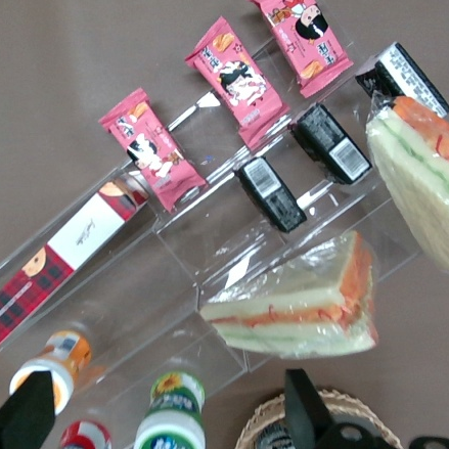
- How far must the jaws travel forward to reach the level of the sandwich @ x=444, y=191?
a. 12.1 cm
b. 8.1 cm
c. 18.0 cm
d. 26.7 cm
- a.
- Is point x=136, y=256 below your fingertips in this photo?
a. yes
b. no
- b.
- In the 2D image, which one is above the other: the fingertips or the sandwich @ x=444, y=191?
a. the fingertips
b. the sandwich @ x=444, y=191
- b.
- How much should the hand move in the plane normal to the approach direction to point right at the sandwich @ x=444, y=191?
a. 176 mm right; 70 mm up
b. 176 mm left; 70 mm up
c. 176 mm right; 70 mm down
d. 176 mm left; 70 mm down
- a.
